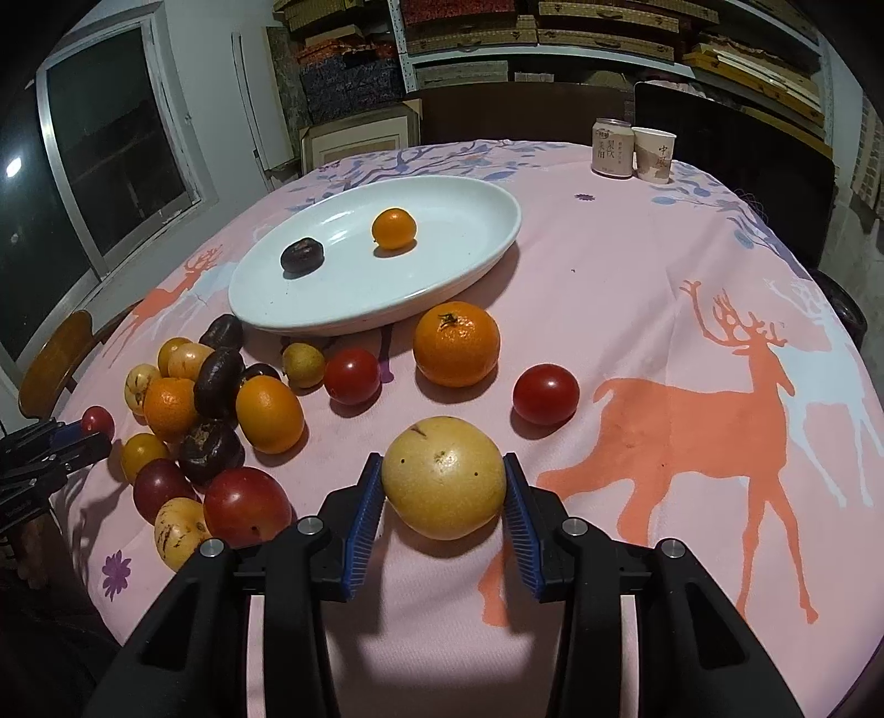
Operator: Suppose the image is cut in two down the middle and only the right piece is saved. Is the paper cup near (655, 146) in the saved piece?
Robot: Yes
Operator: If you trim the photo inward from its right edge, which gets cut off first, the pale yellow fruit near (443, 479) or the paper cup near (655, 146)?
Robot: The paper cup
